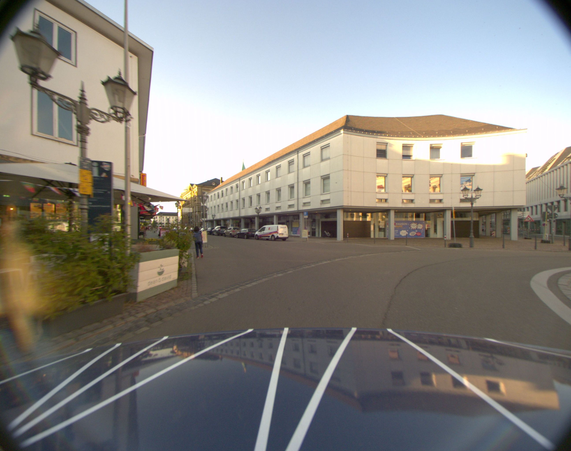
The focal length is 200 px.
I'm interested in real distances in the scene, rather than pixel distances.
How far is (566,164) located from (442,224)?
3328cm

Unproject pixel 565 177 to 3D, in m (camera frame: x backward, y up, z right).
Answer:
(-35.69, 8.95, 49.71)

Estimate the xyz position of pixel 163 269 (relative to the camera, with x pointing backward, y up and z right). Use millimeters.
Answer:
(-4697, -980, -2881)

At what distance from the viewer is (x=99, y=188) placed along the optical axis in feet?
12.9

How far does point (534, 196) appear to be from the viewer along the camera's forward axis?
47.0 metres

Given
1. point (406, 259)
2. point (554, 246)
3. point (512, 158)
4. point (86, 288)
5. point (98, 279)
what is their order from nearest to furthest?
point (86, 288)
point (98, 279)
point (406, 259)
point (554, 246)
point (512, 158)

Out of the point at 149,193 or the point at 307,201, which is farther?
the point at 307,201

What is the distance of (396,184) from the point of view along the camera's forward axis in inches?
879

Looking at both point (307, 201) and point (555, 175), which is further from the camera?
point (555, 175)

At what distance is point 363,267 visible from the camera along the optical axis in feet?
25.9

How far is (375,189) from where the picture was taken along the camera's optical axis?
71.9ft

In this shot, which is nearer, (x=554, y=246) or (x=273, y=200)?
(x=554, y=246)

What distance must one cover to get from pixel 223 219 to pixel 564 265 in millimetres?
52525

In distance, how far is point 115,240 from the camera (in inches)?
137

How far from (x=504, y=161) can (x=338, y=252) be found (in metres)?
23.4

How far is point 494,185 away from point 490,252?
14.0 meters

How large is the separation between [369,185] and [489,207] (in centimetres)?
1336

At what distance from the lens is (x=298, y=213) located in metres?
29.0

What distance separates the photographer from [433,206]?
22.5 meters

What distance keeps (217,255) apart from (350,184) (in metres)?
15.4

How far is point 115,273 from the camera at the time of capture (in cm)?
331

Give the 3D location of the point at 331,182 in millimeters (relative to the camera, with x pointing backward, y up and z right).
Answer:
(-22012, 4920, 4959)

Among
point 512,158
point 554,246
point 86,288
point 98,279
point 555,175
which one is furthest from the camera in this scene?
point 555,175
